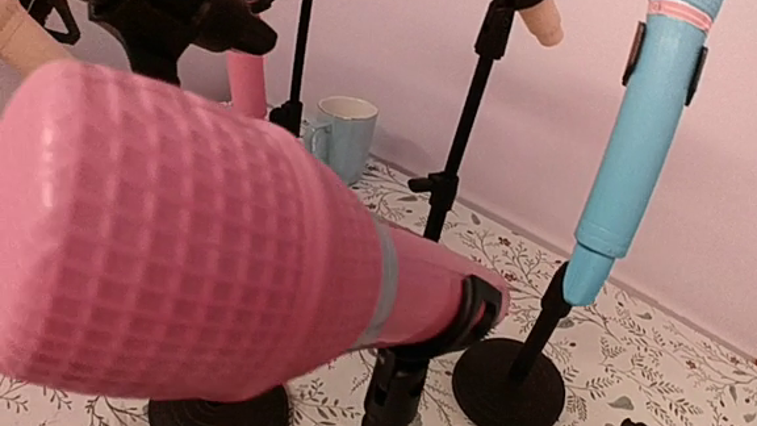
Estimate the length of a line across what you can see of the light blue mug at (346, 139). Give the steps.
True size ≈ 8.6 cm
Edge pixels: (309, 128), (370, 146)
Apparent size = √((370 - 309)² + (146 - 128)²) = 64 px
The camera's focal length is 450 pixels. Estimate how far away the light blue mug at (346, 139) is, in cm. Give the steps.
Distance from the camera = focal length × true size / apparent size = 450 × 8.6 / 64 = 60.5 cm
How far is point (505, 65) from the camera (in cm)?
58.7
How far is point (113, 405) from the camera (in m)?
0.284
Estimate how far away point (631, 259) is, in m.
0.595
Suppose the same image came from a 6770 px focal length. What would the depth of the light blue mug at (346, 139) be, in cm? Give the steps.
Distance from the camera = focal length × true size / apparent size = 6770 × 8.6 / 64 = 909.7 cm
